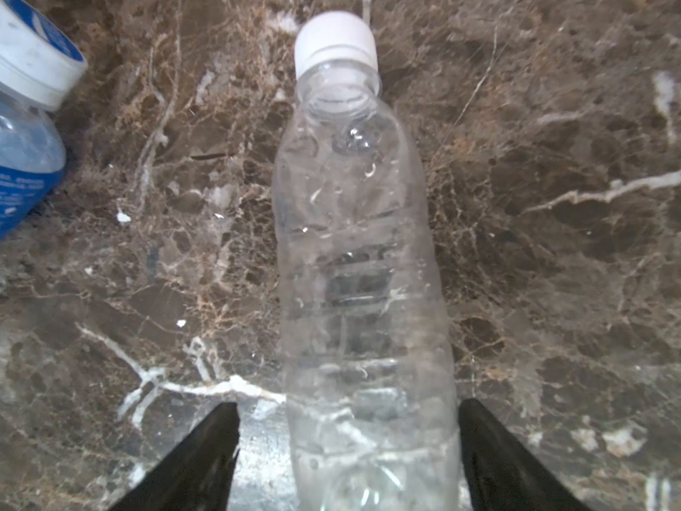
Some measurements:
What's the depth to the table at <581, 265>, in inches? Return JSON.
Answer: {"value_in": 4.6}
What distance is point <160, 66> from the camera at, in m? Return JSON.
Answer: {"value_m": 0.140}
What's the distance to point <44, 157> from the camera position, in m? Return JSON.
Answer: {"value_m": 0.124}
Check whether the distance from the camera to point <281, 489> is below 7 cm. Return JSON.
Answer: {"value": false}
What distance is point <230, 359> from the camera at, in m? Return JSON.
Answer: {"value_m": 0.138}
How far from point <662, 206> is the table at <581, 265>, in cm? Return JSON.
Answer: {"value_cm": 3.8}
